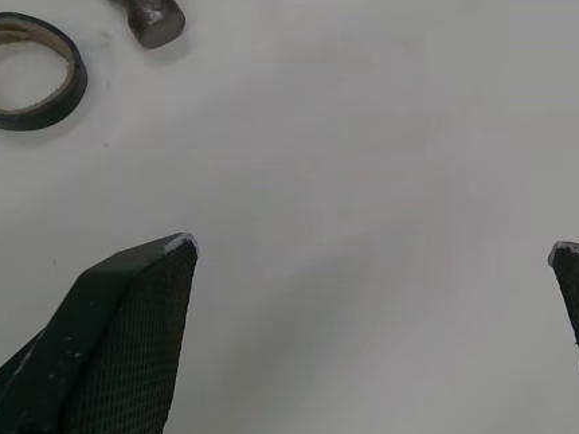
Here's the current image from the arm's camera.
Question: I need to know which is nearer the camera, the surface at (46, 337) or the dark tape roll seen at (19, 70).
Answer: surface at (46, 337)

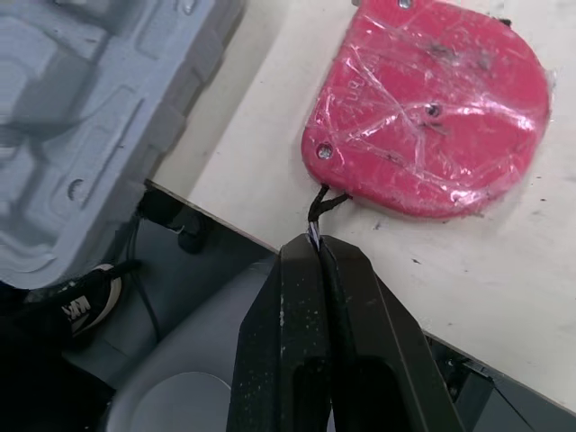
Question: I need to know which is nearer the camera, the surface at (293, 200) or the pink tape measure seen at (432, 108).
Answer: pink tape measure seen at (432, 108)

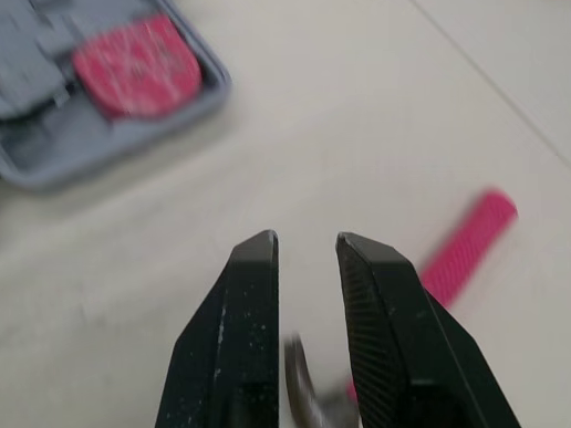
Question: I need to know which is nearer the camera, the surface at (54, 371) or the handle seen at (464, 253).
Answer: surface at (54, 371)

